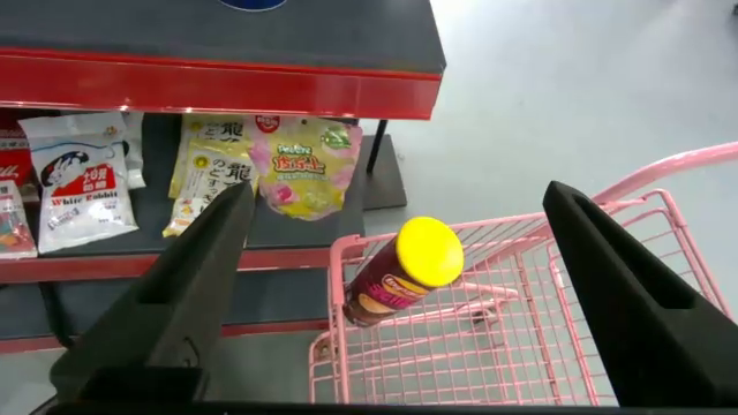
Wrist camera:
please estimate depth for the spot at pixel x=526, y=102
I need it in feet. Looking through the camera, the spot at pixel x=526, y=102 is about 5 feet away.
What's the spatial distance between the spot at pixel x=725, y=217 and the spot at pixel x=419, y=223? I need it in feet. The 3D distance between the spot at pixel x=725, y=217 and the spot at pixel x=419, y=223 comes to 6 feet.
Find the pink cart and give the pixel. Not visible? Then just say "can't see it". x=692, y=161
